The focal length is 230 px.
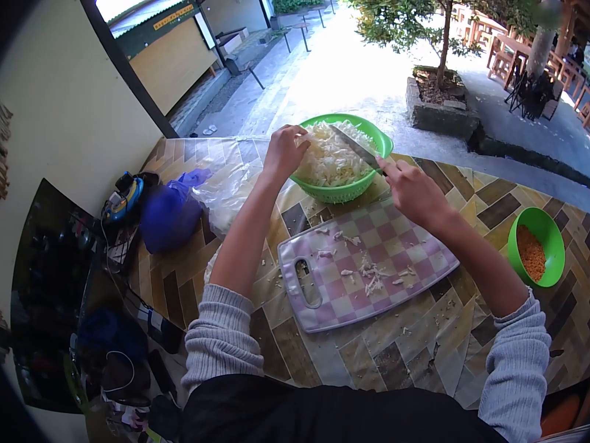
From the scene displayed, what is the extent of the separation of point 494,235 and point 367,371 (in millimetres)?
424

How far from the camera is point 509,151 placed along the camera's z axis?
1.551m

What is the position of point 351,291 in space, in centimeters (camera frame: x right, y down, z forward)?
(10.7, 13.6, 41.5)

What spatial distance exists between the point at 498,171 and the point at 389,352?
1.988m

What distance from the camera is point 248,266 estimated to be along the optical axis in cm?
30.6

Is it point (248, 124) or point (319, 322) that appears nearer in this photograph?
point (319, 322)

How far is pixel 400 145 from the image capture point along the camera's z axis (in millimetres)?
1815

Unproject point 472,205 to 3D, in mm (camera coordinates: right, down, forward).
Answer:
(436, -37, 433)

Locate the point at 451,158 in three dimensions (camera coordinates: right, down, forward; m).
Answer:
(1.373, -0.558, 1.607)

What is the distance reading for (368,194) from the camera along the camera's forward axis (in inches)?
20.21

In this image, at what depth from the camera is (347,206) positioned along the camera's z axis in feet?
1.695

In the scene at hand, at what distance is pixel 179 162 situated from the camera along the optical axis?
2.521 feet

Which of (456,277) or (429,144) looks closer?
(456,277)

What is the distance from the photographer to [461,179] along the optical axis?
0.467 metres

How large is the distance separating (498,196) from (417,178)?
40.1 cm

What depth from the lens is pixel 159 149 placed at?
2.839ft

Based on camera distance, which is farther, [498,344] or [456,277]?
[456,277]

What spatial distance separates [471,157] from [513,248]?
194.4 cm

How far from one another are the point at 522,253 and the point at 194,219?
2.792ft

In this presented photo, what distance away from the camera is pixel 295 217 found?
21.05 inches

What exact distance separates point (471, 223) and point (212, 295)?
55.0 centimetres

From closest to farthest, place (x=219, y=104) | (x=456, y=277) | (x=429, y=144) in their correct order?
(x=456, y=277) → (x=429, y=144) → (x=219, y=104)

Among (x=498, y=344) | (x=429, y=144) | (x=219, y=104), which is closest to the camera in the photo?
(x=498, y=344)
